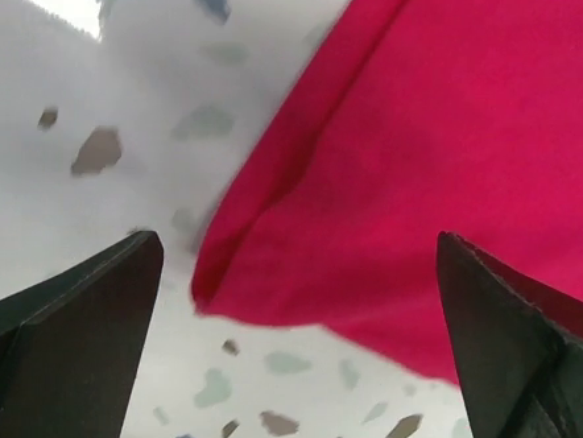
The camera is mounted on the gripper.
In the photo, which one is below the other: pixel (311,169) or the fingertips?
the fingertips
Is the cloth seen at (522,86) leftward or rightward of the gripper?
right
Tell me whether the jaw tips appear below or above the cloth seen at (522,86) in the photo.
below
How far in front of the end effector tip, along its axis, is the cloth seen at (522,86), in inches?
2.3
